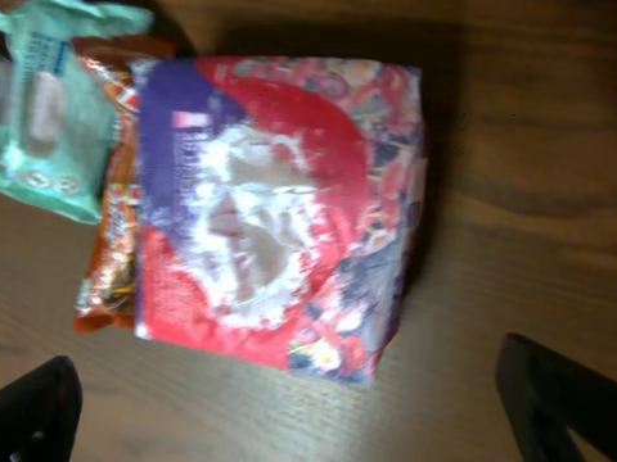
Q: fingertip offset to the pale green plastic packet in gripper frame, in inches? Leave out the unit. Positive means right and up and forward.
(-4.9, 0.6, 5.5)
